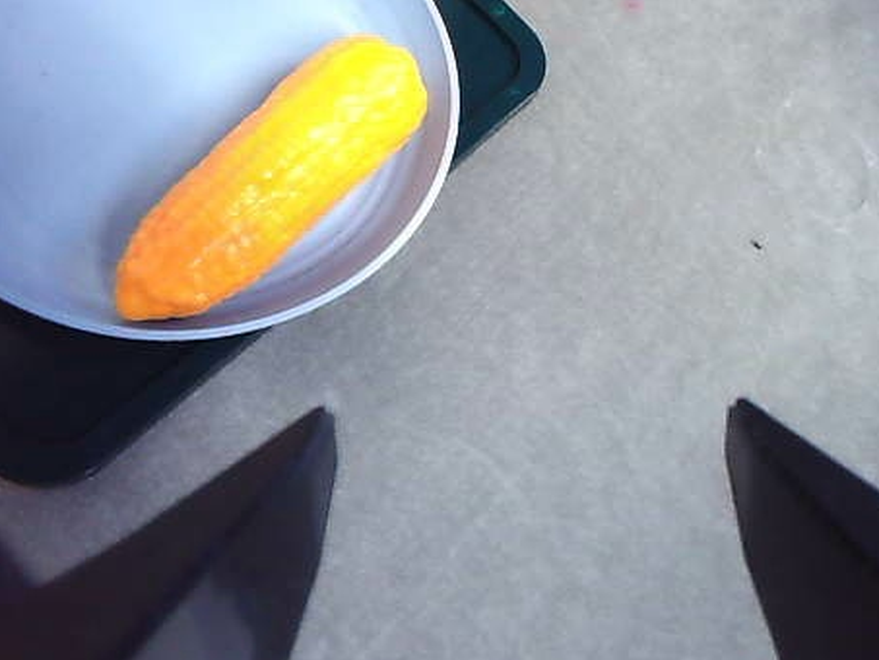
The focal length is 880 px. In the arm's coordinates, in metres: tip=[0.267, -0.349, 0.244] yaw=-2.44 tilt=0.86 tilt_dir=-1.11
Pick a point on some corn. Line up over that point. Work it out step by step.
Corn: at (272, 179)
Going straight down, the gripper lands at: (373, 574)
Gap right in the image ≈ -0.049 m
Gap up in the image ≈ 0.115 m
Image right, in the arm's axes = (cos(yaw), sin(yaw)) = (cos(-2.44), sin(-2.44)) = (-0.764, -0.645)
Image up, in the arm's axes = (-sin(yaw), cos(yaw)) = (0.645, -0.764)
Move = gap right · image right + gap up · image up = -0.049 · (-0.764, -0.645) + 0.115 · (0.645, -0.764) = (0.112, -0.056) m
Goal = tip + move = (0.267, -0.349) + (0.112, -0.056) = (0.379, -0.405) m
Length of the move = √(0.112² + (-0.056)²) = 0.125 m
Lined up before the move (within 0.02 m)? 0.125 ≥ 0.02, so no
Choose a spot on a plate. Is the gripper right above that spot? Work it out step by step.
Plate: at (76, 4)
Going straight down, the gripper lands at: (373, 574)
Gap right in the image ≈ -0.130 m
Gap up in the image ≈ 0.195 m
Image right, in the arm's axes = (cos(yaw), sin(yaw)) = (cos(-2.44), sin(-2.44)) = (-0.764, -0.645)
Image up, in the arm's axes = (-sin(yaw), cos(yaw)) = (0.645, -0.764)
Move = gap right · image right + gap up · image up = -0.130 · (-0.764, -0.645) + 0.195 · (0.645, -0.764) = (0.225, -0.065) m
Goal = tip + move = (0.267, -0.349) + (0.225, -0.065) = (0.492, -0.414) m
Length of the move = √(0.225² + (-0.065)²) = 0.234 m
Lined up (within 0.02 m)? 0.234 ≥ 0.02, so no
